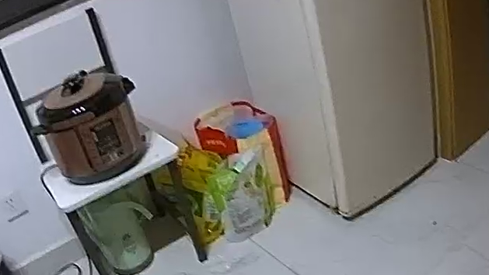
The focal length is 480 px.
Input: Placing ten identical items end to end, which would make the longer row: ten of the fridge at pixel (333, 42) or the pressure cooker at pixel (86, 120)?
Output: The fridge.
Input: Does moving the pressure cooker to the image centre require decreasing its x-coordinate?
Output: No.
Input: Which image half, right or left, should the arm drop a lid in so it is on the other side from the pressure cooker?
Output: Right.
